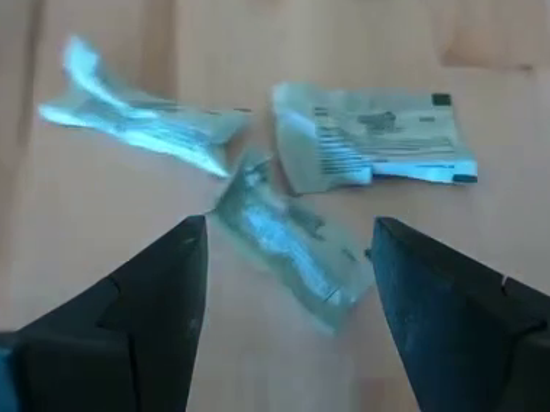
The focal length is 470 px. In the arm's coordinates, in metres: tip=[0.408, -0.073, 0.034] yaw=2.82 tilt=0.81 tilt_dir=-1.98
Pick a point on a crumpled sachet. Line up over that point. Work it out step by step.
Crumpled sachet: pixel (282, 238)
Spot straight below the gripper: (283, 253)
Offset right in the image ≈ -0.001 m
Offset up in the image ≈ 0.004 m
Image right, in the arm's axes = (cos(yaw), sin(yaw)) = (cos(2.82), sin(2.82)) = (-0.949, 0.316)
Image up, in the arm's axes = (-sin(yaw), cos(yaw)) = (-0.316, -0.949)
Move = offset right × image right + offset up × image up = -0.001 × (-0.949, 0.316) + 0.004 × (-0.316, -0.949) = (0.000, -0.004) m
New position = tip + move = (0.408, -0.073) + (0.000, -0.004) = (0.408, -0.077) m
Length of the move = √(0.000² + (-0.004)²) = 0.004 m
Lined up before moving (within 0.02 m)? 0.004 < 0.02, so yes
